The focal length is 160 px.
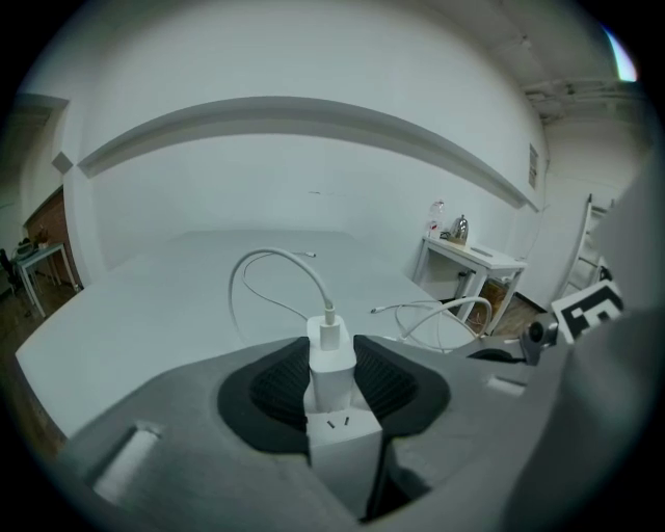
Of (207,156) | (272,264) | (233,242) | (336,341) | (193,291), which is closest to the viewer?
(336,341)

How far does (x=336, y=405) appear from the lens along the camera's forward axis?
10.5cm

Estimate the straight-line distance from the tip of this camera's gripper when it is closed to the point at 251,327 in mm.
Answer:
185

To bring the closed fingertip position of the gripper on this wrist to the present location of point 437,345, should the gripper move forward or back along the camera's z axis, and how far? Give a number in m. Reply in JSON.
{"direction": "forward", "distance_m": 0.098}

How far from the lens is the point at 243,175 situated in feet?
2.649

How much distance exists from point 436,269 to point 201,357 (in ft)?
5.410

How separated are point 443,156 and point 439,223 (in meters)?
0.543

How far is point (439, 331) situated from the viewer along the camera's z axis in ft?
0.767

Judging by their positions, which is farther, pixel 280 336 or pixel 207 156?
pixel 207 156

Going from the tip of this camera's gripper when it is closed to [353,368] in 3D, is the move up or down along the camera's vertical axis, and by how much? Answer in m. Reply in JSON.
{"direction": "down", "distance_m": 0.019}

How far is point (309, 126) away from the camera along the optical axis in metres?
0.758

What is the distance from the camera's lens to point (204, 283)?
12.44 inches

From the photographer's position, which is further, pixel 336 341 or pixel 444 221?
pixel 444 221

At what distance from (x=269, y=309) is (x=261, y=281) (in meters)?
0.110

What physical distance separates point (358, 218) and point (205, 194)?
3.395 feet

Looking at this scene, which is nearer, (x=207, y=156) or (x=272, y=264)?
(x=272, y=264)

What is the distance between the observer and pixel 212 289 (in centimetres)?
30.0

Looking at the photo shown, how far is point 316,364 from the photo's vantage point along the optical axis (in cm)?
9.7

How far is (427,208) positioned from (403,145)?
1.627 feet

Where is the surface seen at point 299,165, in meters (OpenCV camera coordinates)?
(-0.196, -0.593, 0.847)

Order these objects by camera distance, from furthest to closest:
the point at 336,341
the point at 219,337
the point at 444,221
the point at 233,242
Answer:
1. the point at 444,221
2. the point at 233,242
3. the point at 219,337
4. the point at 336,341

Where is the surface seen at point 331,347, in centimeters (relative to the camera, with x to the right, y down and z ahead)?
(0.0, 6.0, 10.3)

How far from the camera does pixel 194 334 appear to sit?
0.616 ft

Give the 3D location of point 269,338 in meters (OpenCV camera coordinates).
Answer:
(-0.094, 0.112, 0.212)

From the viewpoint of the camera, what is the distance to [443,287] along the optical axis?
1441 mm

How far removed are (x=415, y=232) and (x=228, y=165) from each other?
4.548 ft

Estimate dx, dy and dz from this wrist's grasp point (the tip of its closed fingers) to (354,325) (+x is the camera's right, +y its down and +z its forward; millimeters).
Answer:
(30, 50, 139)
